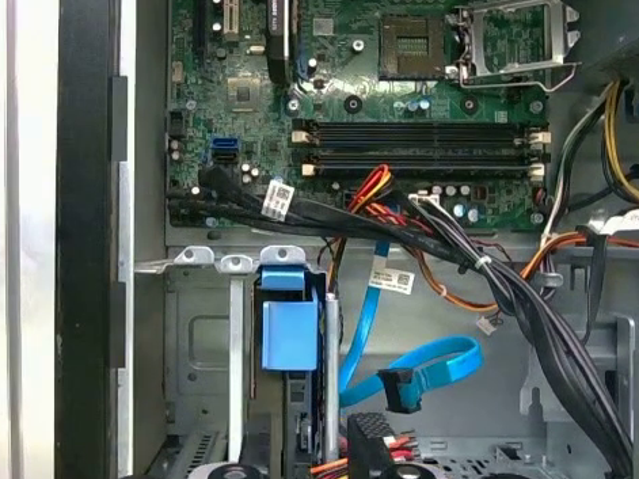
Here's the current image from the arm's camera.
(1) Using depth, how far is the spot at x=521, y=135 from the spot at x=170, y=15 in cm? Digits only.
Solution: 24.0
(2) Tell me the distance from the viewpoint to the spot at x=170, y=15. (in cm) Digits only.
Solution: 34.7
(3) Any idea how far the spot at x=7, y=164 is from the spot at x=361, y=128 in cm? Digits only.
Solution: 24.4
